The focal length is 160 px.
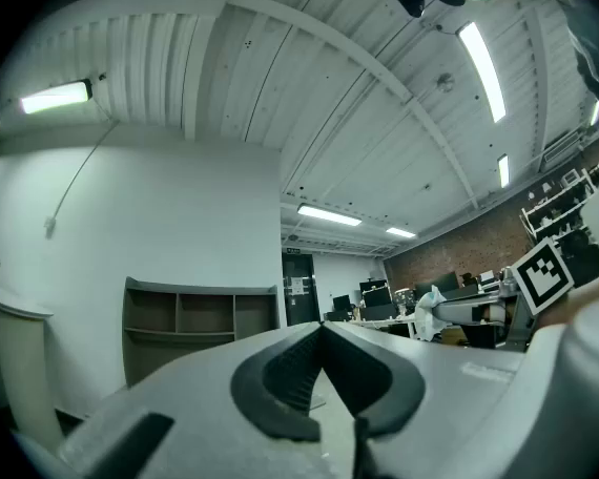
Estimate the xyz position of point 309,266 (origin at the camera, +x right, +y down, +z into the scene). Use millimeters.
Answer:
(274, 748, 4368)

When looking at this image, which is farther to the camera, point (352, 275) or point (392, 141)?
point (352, 275)

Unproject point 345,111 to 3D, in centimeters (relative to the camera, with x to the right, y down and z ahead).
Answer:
(44.1, -133.0, 135.6)

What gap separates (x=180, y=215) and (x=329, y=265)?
3997 mm

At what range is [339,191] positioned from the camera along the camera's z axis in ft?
8.210

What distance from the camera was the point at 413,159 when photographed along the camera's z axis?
6.094ft

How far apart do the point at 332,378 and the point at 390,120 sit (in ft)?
7.170

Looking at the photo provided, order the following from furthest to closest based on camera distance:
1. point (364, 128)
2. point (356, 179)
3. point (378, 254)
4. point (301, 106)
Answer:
point (378, 254), point (356, 179), point (364, 128), point (301, 106)

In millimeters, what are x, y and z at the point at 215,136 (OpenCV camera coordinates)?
(-893, -1088, 1437)

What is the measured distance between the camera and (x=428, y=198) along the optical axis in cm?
267.5

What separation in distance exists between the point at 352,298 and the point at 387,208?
8.970 ft

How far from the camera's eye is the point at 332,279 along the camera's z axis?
4308mm

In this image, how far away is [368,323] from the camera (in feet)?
7.819

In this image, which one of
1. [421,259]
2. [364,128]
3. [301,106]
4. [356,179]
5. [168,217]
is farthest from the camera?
[421,259]

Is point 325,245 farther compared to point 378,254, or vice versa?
point 378,254

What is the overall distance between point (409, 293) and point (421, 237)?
10.277 ft

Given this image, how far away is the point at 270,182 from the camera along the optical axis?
1487mm

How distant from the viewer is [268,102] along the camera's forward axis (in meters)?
1.251

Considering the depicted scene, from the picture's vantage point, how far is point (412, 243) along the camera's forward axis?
14.486 ft

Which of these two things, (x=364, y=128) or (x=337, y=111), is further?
(x=364, y=128)

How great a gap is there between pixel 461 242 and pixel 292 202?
183.41 inches

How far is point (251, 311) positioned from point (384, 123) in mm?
2231

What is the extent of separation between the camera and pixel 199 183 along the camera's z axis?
1147 mm
